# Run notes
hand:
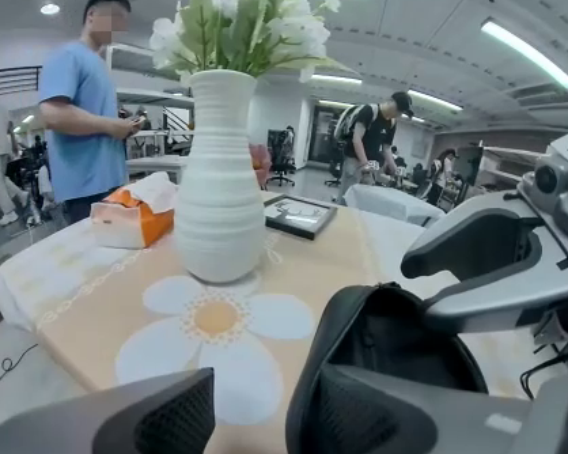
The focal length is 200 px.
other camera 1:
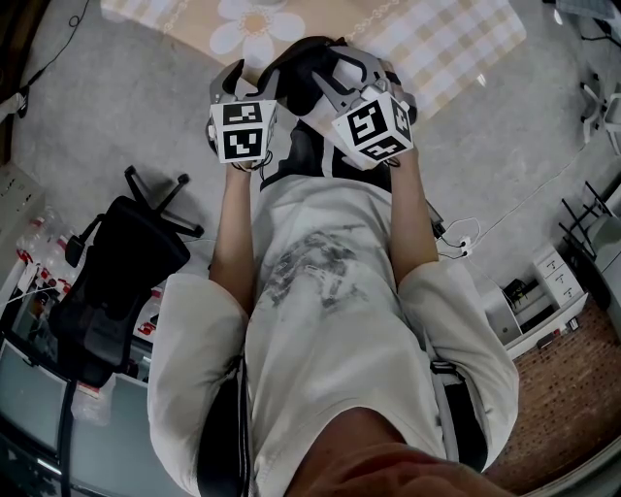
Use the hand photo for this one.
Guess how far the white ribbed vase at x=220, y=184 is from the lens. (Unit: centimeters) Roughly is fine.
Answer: roughly 18 cm
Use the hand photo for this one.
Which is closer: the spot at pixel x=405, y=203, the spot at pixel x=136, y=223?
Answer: the spot at pixel x=136, y=223
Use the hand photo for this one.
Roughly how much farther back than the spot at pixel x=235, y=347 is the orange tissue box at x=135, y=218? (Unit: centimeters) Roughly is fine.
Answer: roughly 10 cm
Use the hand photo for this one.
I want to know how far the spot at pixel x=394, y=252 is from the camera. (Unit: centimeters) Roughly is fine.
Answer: roughly 37 cm
